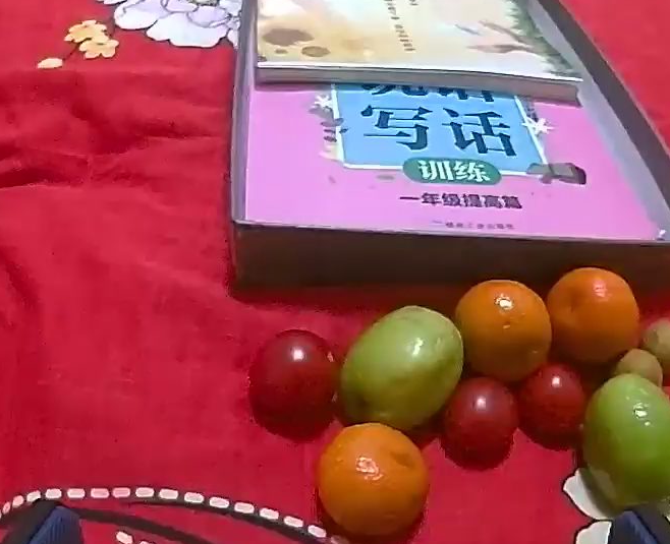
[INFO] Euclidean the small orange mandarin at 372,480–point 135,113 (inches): 9.3
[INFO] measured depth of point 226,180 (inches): 12.0
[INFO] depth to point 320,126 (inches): 13.0
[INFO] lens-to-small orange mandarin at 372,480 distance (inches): 7.7
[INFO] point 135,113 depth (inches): 12.8
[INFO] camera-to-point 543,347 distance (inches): 9.4
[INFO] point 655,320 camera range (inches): 10.7
